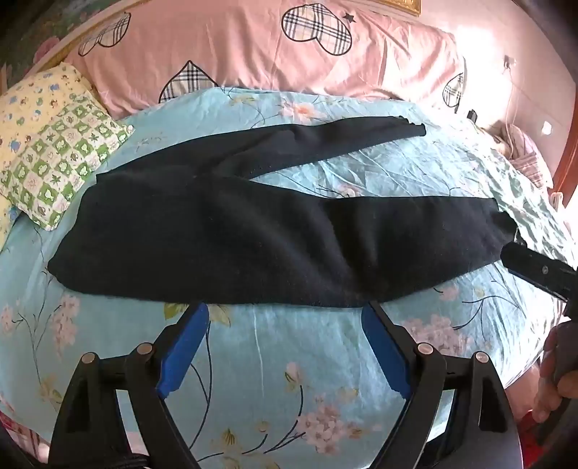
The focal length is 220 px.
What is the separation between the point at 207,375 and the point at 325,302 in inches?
4.88

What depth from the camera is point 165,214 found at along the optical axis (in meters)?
0.265

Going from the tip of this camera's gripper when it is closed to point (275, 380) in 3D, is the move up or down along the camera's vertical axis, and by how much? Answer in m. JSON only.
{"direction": "down", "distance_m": 0.081}

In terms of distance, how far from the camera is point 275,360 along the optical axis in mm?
168

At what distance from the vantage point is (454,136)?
443 mm

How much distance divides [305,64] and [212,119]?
31.7cm

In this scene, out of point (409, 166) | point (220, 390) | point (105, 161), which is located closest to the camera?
point (220, 390)

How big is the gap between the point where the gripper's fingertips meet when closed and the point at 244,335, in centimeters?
7.8

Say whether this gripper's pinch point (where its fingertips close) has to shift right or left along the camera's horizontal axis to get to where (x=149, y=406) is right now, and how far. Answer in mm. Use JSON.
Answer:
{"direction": "left", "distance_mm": 40}

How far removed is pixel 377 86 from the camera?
0.544 meters

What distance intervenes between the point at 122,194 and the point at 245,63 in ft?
1.539

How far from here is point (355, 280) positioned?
0.206 m

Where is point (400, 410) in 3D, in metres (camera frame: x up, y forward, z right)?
(-0.141, 0.126, 0.095)

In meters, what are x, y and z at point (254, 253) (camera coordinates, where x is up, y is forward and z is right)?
(-0.013, 0.226, -0.032)

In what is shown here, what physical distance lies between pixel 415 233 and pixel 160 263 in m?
0.293

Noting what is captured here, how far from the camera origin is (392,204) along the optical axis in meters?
0.259

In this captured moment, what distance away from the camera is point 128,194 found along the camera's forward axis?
28.9 centimetres

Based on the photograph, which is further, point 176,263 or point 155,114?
point 155,114

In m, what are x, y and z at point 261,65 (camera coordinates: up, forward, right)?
(0.485, 0.470, -0.067)

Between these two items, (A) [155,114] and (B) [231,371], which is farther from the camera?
(A) [155,114]

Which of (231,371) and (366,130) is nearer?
(231,371)

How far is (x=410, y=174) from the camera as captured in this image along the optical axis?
0.318 m

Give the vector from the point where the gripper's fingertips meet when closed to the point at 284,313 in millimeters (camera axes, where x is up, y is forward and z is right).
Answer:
(-31, 62, -1)

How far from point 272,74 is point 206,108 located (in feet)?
0.695

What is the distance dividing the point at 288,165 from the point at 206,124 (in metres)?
0.277

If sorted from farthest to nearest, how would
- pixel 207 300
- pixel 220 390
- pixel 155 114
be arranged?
pixel 155 114
pixel 207 300
pixel 220 390

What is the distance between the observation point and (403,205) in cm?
25.6
